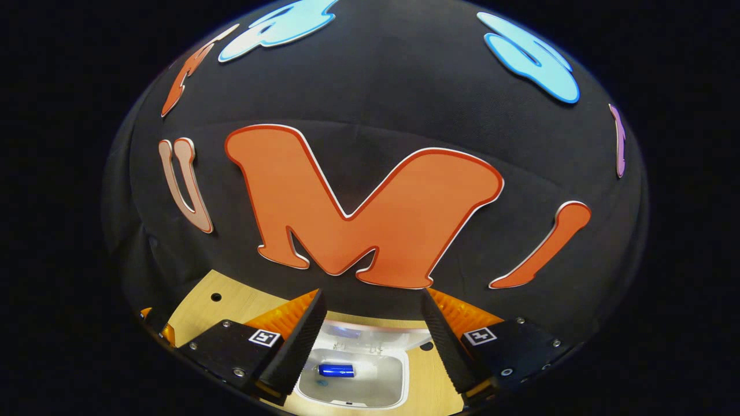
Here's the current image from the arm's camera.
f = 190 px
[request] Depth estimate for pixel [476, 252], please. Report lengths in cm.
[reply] 26.7 centimeters
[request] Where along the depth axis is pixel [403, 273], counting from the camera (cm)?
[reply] 28.6 centimeters
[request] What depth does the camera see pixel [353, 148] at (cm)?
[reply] 18.4 centimeters
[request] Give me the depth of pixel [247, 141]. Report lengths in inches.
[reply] 6.9 inches
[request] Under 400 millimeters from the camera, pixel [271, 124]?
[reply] yes
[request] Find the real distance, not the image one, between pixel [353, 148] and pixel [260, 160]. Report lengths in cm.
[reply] 11.7 centimeters
